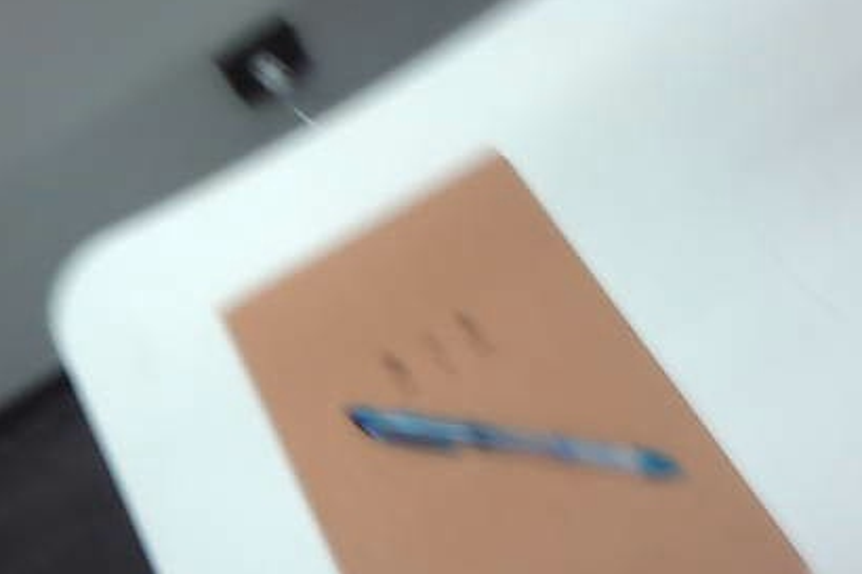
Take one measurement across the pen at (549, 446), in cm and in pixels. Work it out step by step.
Real size ≈ 15.1 cm
Endpoints: (354, 421), (677, 463)
Apparent size = √((677 − 354)² + (463 − 421)²) = 326 px
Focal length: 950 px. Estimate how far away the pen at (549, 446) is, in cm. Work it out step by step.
Depth = focal length × real size / apparent size = 950 × 15.1 / 326 = 44.0 cm
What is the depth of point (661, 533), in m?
0.419
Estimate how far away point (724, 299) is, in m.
0.456
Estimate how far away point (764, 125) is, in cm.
48.6
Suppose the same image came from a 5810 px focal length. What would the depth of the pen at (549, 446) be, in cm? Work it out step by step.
Depth = focal length × real size / apparent size = 5810 × 15.1 / 326 = 269.1 cm
